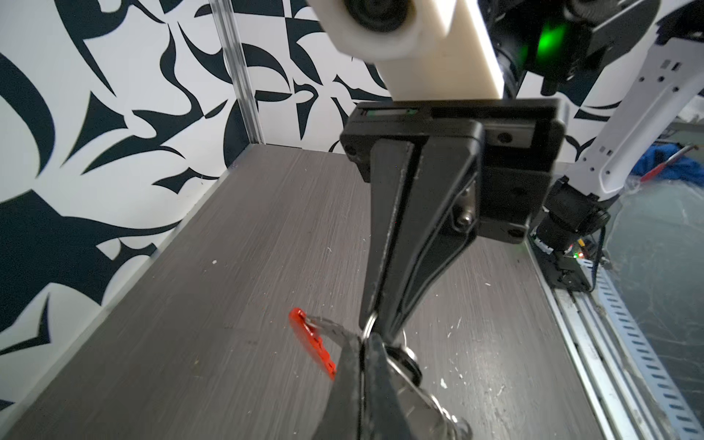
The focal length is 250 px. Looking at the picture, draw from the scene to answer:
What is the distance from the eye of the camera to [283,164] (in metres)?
0.682

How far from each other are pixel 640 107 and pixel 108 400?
0.762 meters

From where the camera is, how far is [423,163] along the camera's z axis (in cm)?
10.0

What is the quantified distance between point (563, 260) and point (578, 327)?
119mm

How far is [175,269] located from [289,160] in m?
0.366

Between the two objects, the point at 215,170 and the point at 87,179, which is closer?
the point at 87,179

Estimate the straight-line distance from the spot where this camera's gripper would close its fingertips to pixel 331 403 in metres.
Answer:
0.033

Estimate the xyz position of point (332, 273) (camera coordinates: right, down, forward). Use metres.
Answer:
(-0.052, 0.108, 0.448)

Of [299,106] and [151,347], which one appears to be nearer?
[151,347]

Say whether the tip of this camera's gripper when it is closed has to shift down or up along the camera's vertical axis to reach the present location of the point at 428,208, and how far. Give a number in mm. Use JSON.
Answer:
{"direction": "up", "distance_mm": 51}

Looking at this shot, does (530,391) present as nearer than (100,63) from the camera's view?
Yes

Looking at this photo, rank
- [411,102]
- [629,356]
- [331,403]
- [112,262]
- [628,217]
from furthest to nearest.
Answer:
[628,217]
[112,262]
[629,356]
[411,102]
[331,403]

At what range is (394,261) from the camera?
96mm

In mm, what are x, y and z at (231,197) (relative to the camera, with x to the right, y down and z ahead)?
(-306, -28, 580)

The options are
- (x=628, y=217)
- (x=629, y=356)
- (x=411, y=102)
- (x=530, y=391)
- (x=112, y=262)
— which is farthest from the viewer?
(x=628, y=217)

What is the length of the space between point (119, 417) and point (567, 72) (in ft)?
1.808

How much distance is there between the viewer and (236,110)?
2.321 feet

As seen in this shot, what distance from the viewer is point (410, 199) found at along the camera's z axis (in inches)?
3.87

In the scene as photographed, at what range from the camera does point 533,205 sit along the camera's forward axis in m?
0.115

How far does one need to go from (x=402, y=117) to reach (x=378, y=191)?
37 millimetres

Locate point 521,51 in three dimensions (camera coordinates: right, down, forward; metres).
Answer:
(0.100, -0.093, 0.154)

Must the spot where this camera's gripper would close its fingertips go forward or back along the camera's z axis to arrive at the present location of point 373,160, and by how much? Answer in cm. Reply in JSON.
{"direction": "forward", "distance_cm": 1.9}

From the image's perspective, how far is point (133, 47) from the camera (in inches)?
16.56

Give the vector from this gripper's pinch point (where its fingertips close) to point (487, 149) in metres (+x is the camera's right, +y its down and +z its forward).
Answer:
(0.057, -0.077, 0.016)

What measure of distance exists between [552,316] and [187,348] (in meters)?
0.571

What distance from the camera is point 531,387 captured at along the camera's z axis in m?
0.338

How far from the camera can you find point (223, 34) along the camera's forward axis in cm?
60.9
